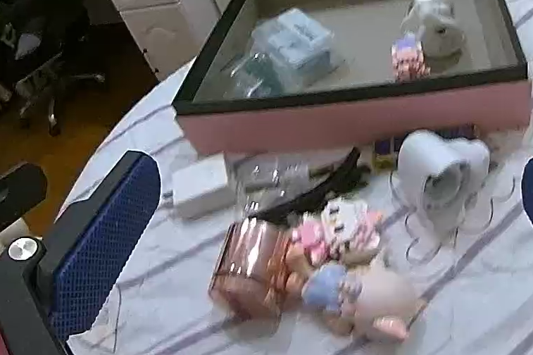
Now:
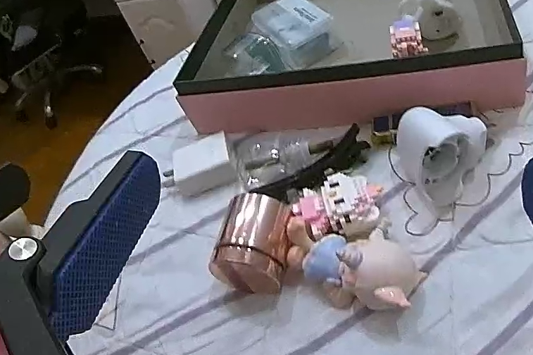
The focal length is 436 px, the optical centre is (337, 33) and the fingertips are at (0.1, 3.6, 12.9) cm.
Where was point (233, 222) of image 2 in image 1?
[232, 249]
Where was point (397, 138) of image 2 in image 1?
[398, 162]
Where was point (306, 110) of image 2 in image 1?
[306, 133]
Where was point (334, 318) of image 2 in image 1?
[333, 345]
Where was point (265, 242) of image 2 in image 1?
[265, 269]
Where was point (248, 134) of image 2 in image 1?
[248, 156]
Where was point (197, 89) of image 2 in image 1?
[196, 110]
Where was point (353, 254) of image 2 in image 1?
[353, 284]
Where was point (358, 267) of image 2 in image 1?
[357, 297]
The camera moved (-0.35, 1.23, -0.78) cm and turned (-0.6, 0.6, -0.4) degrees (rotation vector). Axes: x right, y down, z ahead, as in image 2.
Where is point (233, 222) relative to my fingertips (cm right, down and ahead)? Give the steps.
Match in image 1: (232, 249)
Lens distortion: too large to triangulate
Depth ≈ 24.4 cm
Right of the camera ≈ -6.4 cm
Down from the camera ≈ 11.6 cm
From the fingertips = (right, down, depth) - fingertips = (-6.4, 11.6, 24.4) - (0.1, 3.6, 12.9) = (-6.5, 8.0, 11.5) cm
Between the fingers? no
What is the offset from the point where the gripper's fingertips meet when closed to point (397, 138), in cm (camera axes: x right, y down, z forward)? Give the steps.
Match in image 1: (398, 162)
Lens distortion: too large to triangulate
Depth ≈ 28.6 cm
Right of the camera ≈ 4.0 cm
Down from the camera ≈ 7.1 cm
From the fingertips = (right, down, depth) - fingertips = (4.0, 7.1, 28.6) - (0.1, 3.6, 12.9) = (3.9, 3.5, 15.7) cm
Between the fingers? no
